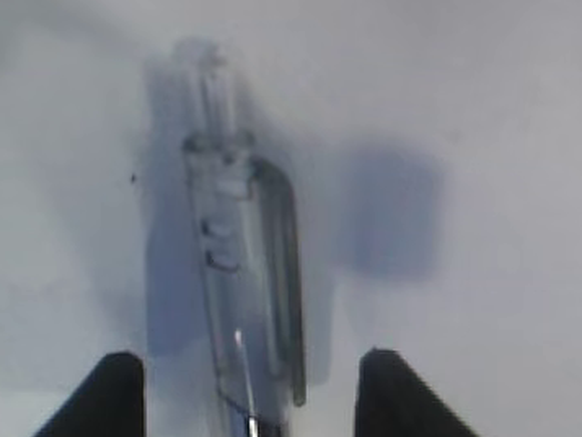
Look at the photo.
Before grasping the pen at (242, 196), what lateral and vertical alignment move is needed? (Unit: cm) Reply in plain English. Go 0.1 cm to the left and 3.3 cm up.
